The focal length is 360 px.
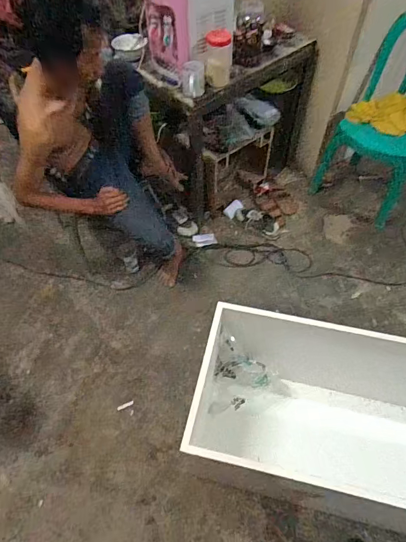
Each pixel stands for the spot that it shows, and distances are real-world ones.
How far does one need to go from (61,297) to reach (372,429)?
54.93 inches

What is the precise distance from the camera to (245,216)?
188.0 cm

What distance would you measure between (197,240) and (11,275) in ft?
2.941

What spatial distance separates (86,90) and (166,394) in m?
1.137

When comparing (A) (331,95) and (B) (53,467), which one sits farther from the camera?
(A) (331,95)

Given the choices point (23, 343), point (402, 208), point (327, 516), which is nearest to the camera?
point (327, 516)

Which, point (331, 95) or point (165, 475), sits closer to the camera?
point (165, 475)

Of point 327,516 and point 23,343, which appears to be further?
point 23,343

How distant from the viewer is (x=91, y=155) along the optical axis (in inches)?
53.25

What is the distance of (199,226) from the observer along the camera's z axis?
6.026ft

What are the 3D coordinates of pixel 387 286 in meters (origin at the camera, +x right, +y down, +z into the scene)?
(0.849, 0.070, 1.654)

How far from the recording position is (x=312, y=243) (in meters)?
1.787

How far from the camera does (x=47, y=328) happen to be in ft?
5.114

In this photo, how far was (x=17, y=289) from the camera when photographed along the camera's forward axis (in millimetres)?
1673

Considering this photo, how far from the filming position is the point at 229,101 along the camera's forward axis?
1.507m

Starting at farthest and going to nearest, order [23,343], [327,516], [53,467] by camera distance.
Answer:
[23,343], [53,467], [327,516]

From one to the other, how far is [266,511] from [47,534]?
2.318 ft

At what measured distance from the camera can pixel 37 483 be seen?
1232 millimetres

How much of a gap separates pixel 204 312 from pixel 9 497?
961mm

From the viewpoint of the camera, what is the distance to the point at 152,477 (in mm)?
1234

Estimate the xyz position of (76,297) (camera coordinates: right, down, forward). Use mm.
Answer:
(-573, 119, 1628)

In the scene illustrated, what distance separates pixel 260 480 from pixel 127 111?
1.378 meters

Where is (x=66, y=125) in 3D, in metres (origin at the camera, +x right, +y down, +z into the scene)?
(-0.473, -0.504, 1.244)
